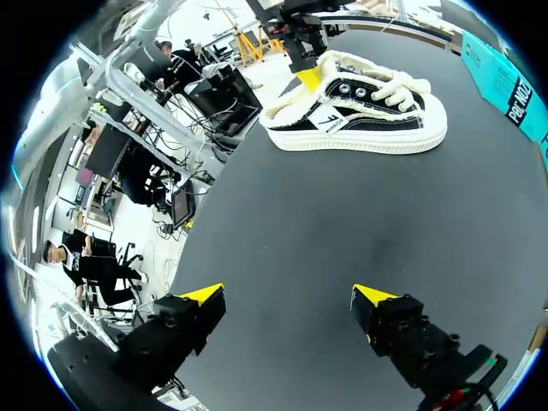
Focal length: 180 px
**Question:** closer to camera: pixel (211, 168) or pixel (291, 124)?
**Answer:** Pixel (291, 124)

**Question:** what depth is pixel (277, 225) at
A rough figure will do.
**Answer:** 22 centimetres

**Question:** Give me the range from the camera to pixel (402, 107). A rough figure will do.
**Answer:** 14 centimetres

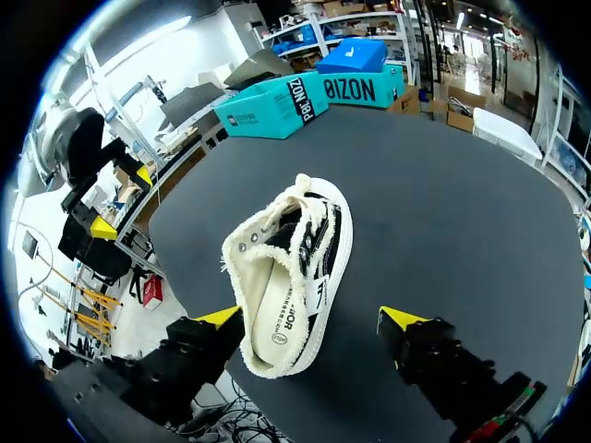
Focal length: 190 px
**Question:** closer to camera: pixel (432, 315) or pixel (225, 111)?
**Answer:** Pixel (432, 315)

**Question:** what depth is pixel (263, 138) at
A rough figure will do.
**Answer:** 54 centimetres

**Question:** Give me the range from the camera to pixel (440, 250). A rough figure will do.
**Answer:** 21 centimetres

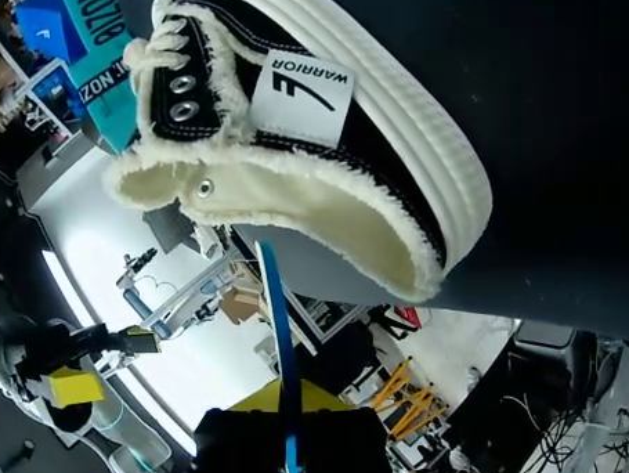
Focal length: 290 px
**Question:** closer to camera: pixel (476, 208) or pixel (239, 307)?
**Answer:** Pixel (476, 208)

**Question:** what depth is pixel (42, 195) at
A rough figure will do.
**Answer:** 245 centimetres

**Question:** Give me the range from the camera to pixel (494, 241). A rough figure will do.
**Answer:** 13 centimetres

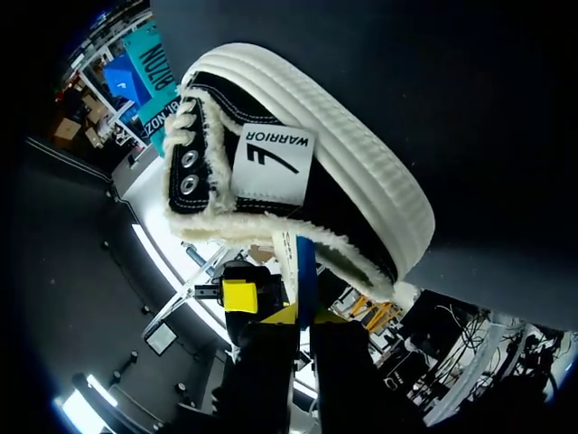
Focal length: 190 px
**Question:** closer to camera: pixel (349, 105) or pixel (188, 305)?
**Answer:** Pixel (349, 105)

**Question:** what depth is pixel (150, 218) at
A rough figure will do.
**Answer:** 270 centimetres

**Question:** Give me the range from the camera to pixel (163, 112). A rough figure will do.
**Answer:** 33 centimetres

